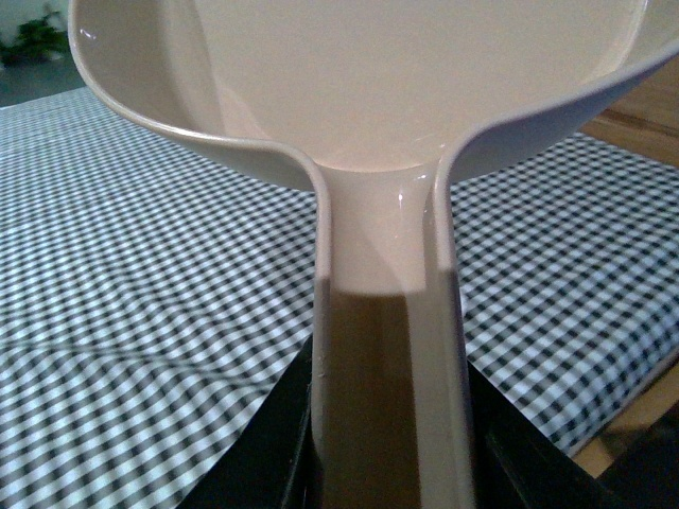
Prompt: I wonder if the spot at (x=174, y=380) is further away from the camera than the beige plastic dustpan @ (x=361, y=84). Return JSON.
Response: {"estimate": true}

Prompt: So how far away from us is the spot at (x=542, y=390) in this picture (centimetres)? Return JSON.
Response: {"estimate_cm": 38}

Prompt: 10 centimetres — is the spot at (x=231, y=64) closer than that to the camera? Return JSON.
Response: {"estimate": false}

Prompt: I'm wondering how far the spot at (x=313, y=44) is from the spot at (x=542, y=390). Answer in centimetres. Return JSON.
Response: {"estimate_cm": 35}

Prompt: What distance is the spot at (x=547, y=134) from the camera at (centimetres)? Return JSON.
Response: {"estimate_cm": 10}

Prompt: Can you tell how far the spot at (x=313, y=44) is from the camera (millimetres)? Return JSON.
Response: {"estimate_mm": 179}

